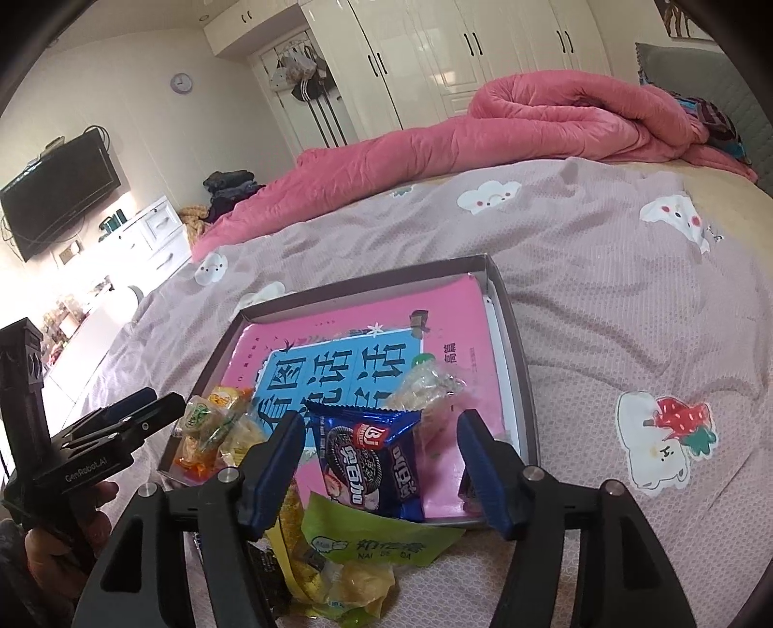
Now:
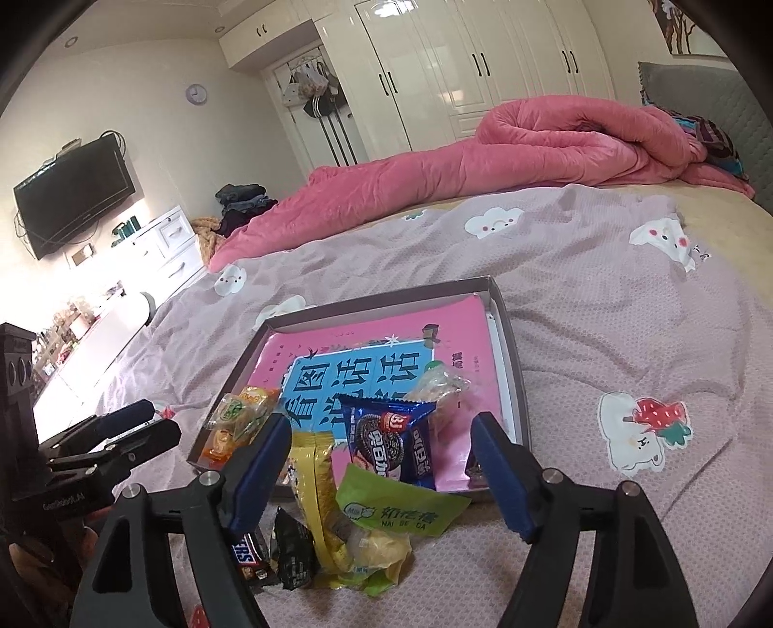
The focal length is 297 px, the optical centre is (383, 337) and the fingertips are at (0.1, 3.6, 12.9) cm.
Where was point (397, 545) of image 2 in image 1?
[377, 581]
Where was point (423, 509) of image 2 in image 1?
[407, 540]
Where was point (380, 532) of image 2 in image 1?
[356, 567]
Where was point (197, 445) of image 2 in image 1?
[166, 453]
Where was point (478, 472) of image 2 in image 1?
[474, 497]
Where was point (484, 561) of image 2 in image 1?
[480, 597]
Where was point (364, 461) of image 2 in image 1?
[336, 481]
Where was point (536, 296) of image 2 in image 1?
[541, 277]
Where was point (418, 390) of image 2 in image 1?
[402, 392]
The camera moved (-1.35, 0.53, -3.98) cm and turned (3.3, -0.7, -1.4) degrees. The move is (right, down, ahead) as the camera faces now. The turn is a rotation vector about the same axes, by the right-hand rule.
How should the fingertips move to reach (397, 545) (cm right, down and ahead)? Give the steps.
Same point in image 1: (377, 581)
Lens distortion: too large to triangulate
Depth ≈ 14.5 cm
Right of the camera ≈ 0.9 cm
Down from the camera ≈ 12.3 cm
Offset = (right, down, depth) - fingertips = (0.9, 12.3, 14.5) - (0.1, 3.6, 12.9) = (0.8, 8.7, 1.6) cm
Between the fingers? no
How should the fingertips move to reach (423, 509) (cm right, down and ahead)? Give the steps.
Same point in image 1: (407, 540)
Lens distortion: too large to triangulate
Depth ≈ 15.7 cm
Right of the camera ≈ 2.4 cm
Down from the camera ≈ 10.4 cm
Offset = (right, down, depth) - fingertips = (2.4, 10.4, 15.7) - (0.1, 3.6, 12.9) = (2.3, 6.8, 2.8) cm
Between the fingers? no
